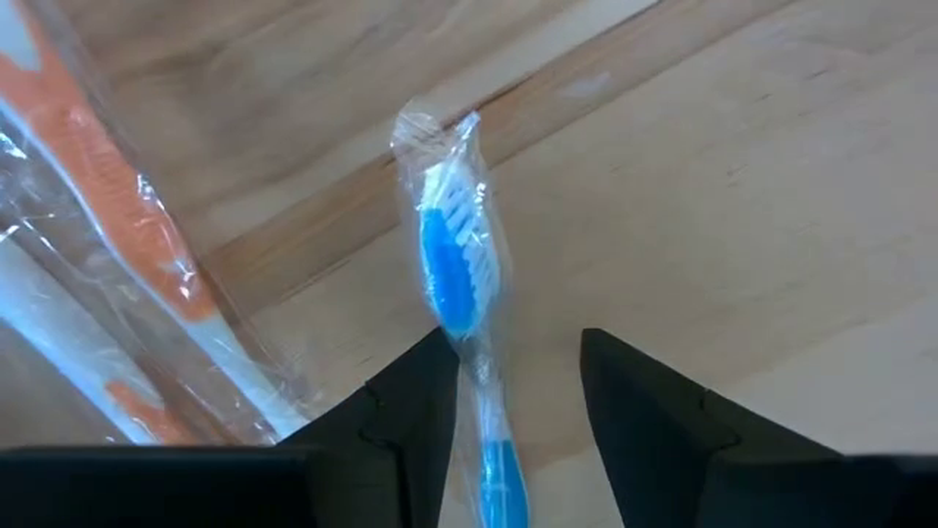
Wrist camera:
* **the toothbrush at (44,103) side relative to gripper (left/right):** Left
